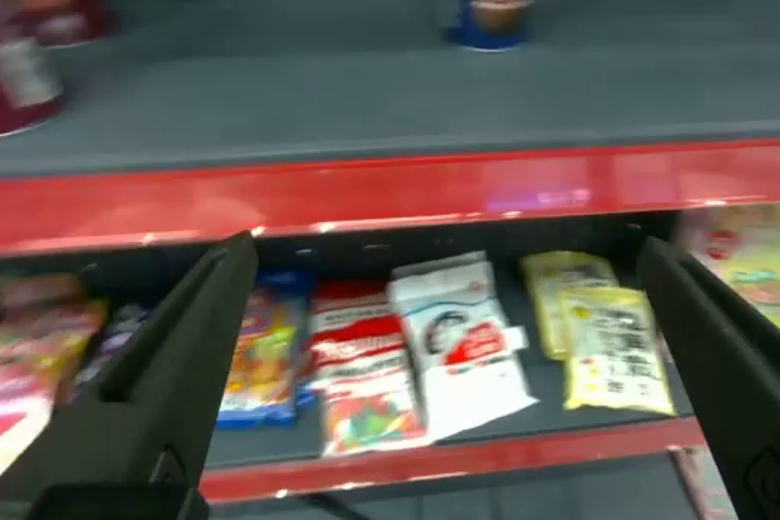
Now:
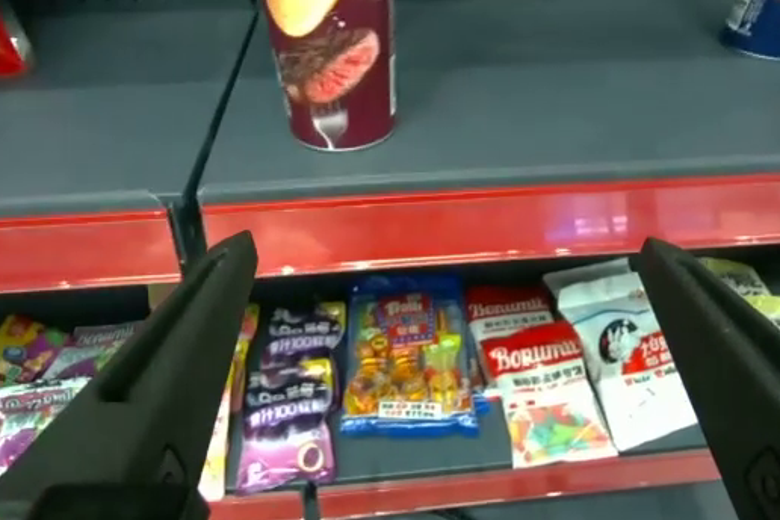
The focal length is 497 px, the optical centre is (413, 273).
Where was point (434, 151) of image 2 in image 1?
[69, 140]
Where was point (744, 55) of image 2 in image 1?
[455, 47]
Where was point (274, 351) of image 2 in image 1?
[114, 345]
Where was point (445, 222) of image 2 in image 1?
[56, 207]
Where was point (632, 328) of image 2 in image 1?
[462, 320]
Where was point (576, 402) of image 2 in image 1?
[393, 393]
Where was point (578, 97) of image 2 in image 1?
[255, 88]
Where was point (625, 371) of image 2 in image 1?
[448, 361]
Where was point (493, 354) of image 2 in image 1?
[318, 346]
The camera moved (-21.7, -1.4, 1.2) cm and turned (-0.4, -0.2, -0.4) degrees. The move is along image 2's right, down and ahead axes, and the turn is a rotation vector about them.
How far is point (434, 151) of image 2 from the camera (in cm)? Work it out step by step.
In image 1: (69, 140)
Lens distortion: small
Corrected for the turn = (69, 140) rotated by (0.4, 0.2, 0.4) degrees = (72, 134)
Parallax in x = 72 − 434 = -362 px
Pixels from centre = 72 − 413 = -341 px
Depth = (focal length × move right − pixels from centre × move ahead) ÷ parallax = (497 × (-21.7) − (-341) × 1.2) ÷ (-362) = (-10784.9 − (-409.2)) ÷ (-362) = -10375.7 ÷ (-362) = 28.7 cm
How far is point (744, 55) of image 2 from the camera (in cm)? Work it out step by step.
In image 1: (455, 47)
Lens distortion: small
Corrected for the turn = (455, 47) rotated by (0.4, 0.2, 0.4) degrees = (458, 43)
Parallax in x = 458 − 744 = -286 px
Pixels from centre = 458 − 413 = 45 px
Depth = (focal length × move right − pixels from centre × move ahead) ÷ parallax = (497 × (-21.7) − 45 × 1.2) ÷ (-286) = (-10784.9 − 54) ÷ (-286) = -10838.9 ÷ (-286) = 37.9 cm
